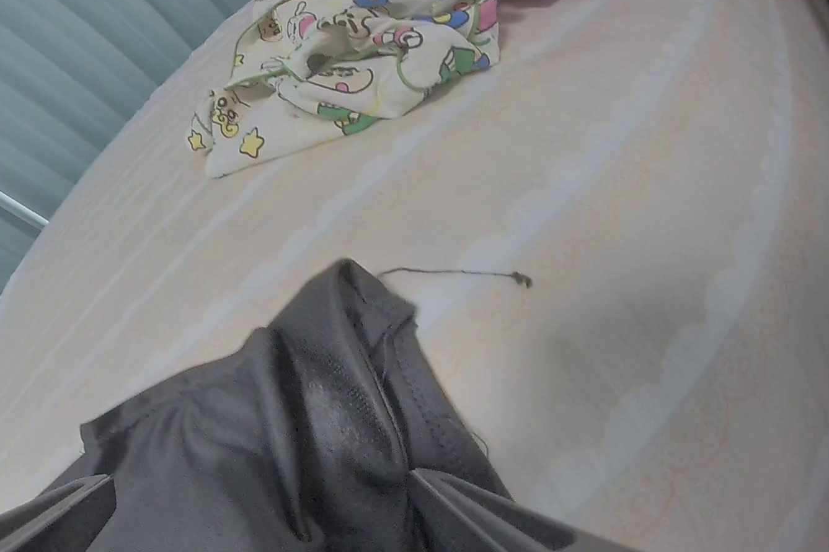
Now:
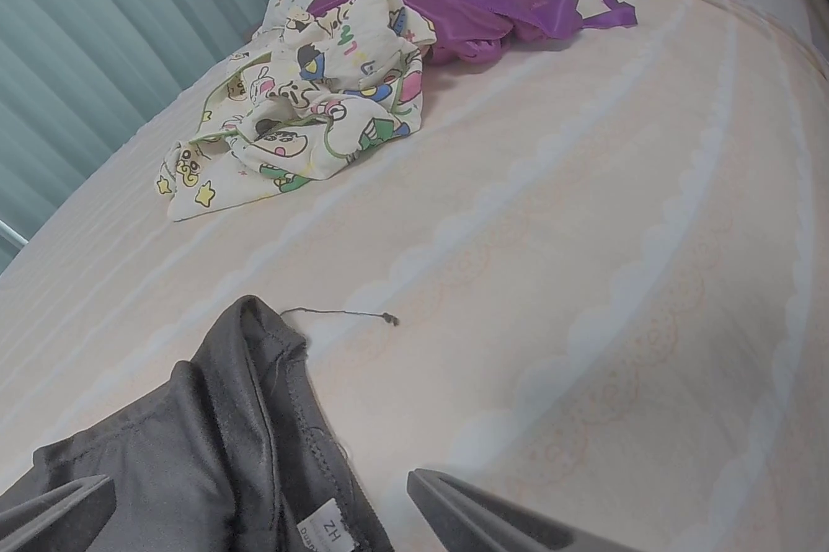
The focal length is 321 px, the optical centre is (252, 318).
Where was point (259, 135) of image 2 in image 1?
[312, 72]
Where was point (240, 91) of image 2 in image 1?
[274, 31]
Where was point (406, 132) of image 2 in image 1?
[486, 64]
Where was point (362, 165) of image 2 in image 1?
[440, 101]
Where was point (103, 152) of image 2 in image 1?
[117, 122]
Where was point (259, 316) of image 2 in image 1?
[356, 284]
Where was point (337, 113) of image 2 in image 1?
[412, 40]
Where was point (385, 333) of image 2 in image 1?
[517, 296]
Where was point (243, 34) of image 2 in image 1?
out of view
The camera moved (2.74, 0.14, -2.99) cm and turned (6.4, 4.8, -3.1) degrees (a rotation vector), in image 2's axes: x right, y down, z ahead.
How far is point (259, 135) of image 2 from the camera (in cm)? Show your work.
Same point in image 1: (312, 72)
Lens distortion: too large to triangulate
Depth by eye: about 23.5 cm
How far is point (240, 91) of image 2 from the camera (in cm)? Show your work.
Same point in image 1: (274, 31)
Lens distortion: too large to triangulate
Depth by eye: about 30.7 cm
